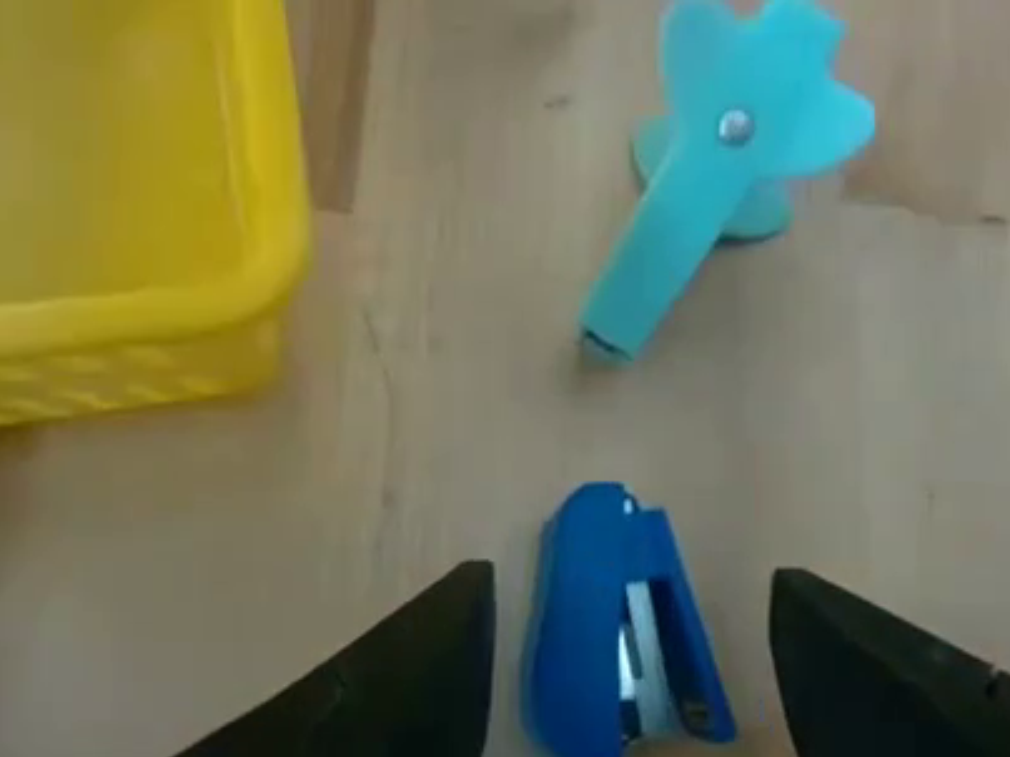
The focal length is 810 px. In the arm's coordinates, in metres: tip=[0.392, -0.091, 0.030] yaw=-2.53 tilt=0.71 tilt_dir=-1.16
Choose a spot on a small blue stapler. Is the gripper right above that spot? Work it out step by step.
Small blue stapler: at (620, 625)
Spot straight below the gripper: (630, 602)
Error right in the picture ≈ -0.002 m
Error up in the picture ≈ -0.002 m
Picture right, in the arm's axes = (cos(yaw), sin(yaw)) = (cos(-2.53), sin(-2.53)) = (-0.819, -0.574)
Picture up, in the arm's axes = (-sin(yaw), cos(yaw)) = (0.574, -0.819)
Move = error right × picture right + error up × picture up = -0.002 × (-0.819, -0.574) + (-0.002) × (0.574, -0.819) = (0.000, 0.003) m
Target = tip + move = (0.392, -0.091) + (0.000, 0.003) = (0.392, -0.088) m
Distance to move = √(0.000² + 0.003²) = 0.003 m
Lined up (within 0.02 m)? 0.003 < 0.02, so yes
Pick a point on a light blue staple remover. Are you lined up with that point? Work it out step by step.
Light blue staple remover: at (720, 154)
Spot straight below the gripper: (630, 602)
Error right in the picture ≈ 0.009 m
Error up in the picture ≈ 0.058 m
Picture right, in the arm's axes = (cos(yaw), sin(yaw)) = (cos(-2.53), sin(-2.53)) = (-0.819, -0.574)
Picture up, in the arm's axes = (-sin(yaw), cos(yaw)) = (0.574, -0.819)
Move = error right × picture right + error up × picture up = 0.009 × (-0.819, -0.574) + 0.058 × (0.574, -0.819) = (0.026, -0.053) m
Target = tip + move = (0.392, -0.091) + (0.026, -0.053) = (0.418, -0.144) m
Distance to move = √(0.026² + (-0.053)²) = 0.059 m
Lined up (within 0.02 m)? 0.059 ≥ 0.02, so no
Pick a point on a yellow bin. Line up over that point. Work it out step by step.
Yellow bin: at (3, 226)
Spot straight below the gripper: (630, 602)
Error right in the picture ≈ -0.097 m
Error up in the picture ≈ 0.058 m
Picture right, in the arm's axes = (cos(yaw), sin(yaw)) = (cos(-2.53), sin(-2.53)) = (-0.819, -0.574)
Picture up, in the arm's axes = (-sin(yaw), cos(yaw)) = (0.574, -0.819)
Move = error right × picture right + error up × picture up = -0.097 × (-0.819, -0.574) + 0.058 × (0.574, -0.819) = (0.113, 0.008) m
Target = tip + move = (0.392, -0.091) + (0.113, 0.008) = (0.505, -0.083) m
Distance to move = √(0.113² + 0.008²) = 0.113 m
Lined up to begin with (within 0.02 m)? 0.113 ≥ 0.02, so no
